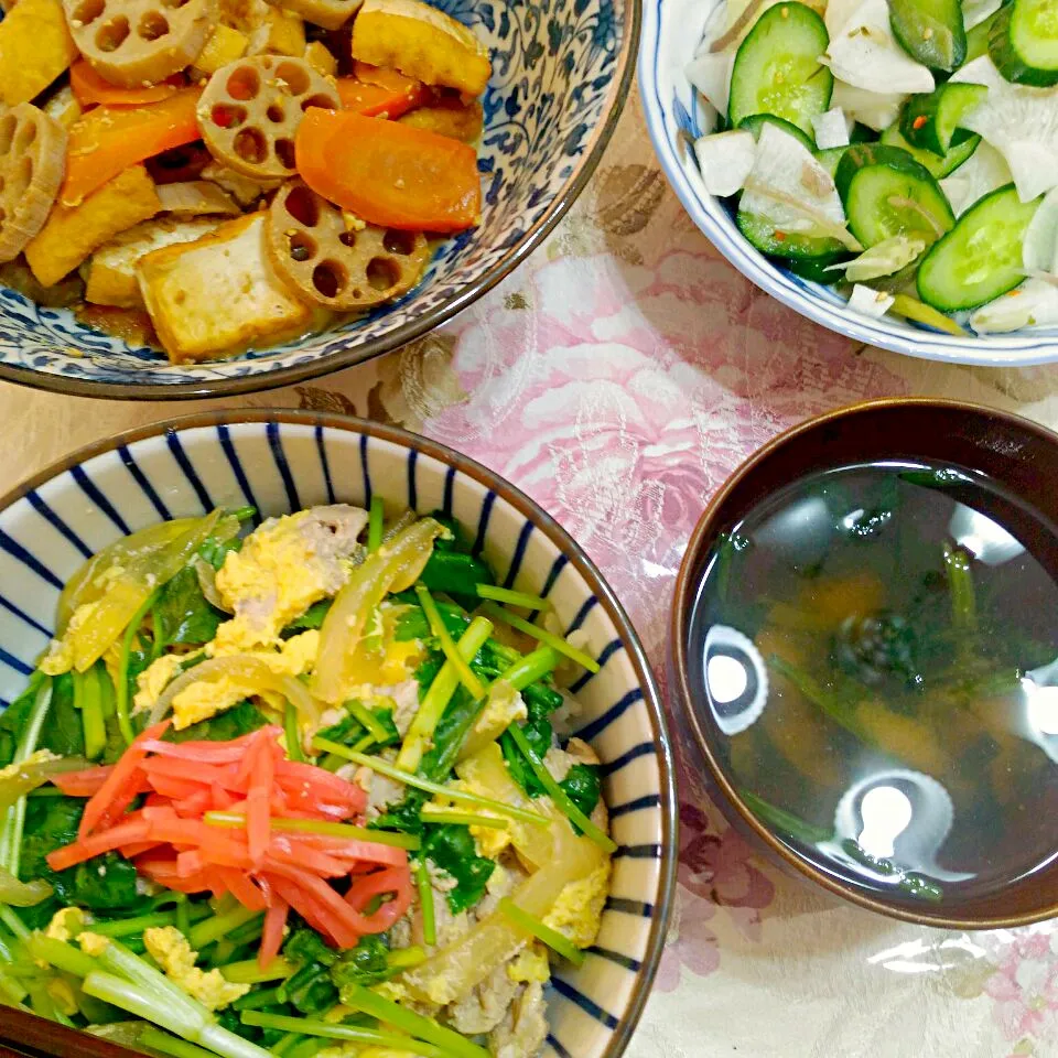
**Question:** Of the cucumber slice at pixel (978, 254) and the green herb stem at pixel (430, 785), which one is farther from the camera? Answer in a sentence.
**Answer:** Checking the green herb stem at pixel (430, 785) against the cucumber slice at pixel (978, 254), the farther from the camera turns out to be the cucumber slice.

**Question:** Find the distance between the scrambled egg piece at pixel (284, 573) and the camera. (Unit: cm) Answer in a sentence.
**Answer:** The distance from the camera to the scrambled egg piece at pixel (284, 573) is 30.8 centimetres.

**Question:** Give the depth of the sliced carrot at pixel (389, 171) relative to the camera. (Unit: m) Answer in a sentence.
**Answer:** The range from the camera to the sliced carrot at pixel (389, 171) is 0.329 metres.

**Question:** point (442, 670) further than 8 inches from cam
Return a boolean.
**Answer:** True

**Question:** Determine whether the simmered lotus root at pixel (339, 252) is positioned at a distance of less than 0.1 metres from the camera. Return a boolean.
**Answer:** False

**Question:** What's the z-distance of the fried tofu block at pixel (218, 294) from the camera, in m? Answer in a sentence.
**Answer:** The camera is separated from the fried tofu block at pixel (218, 294) by 0.320 metres.

